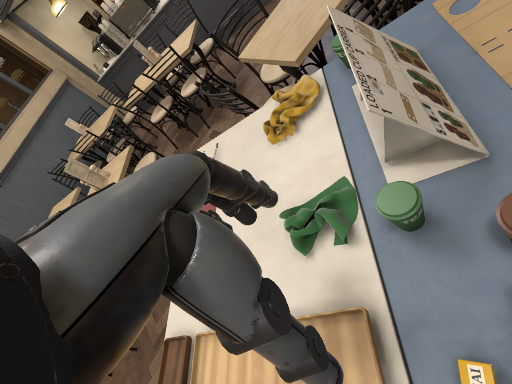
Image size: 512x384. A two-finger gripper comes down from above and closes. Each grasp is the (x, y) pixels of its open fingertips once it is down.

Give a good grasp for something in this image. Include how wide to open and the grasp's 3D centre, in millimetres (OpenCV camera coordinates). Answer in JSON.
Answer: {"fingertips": [[381, 219], [422, 191]], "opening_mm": 90, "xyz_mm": [286, 28, 536]}

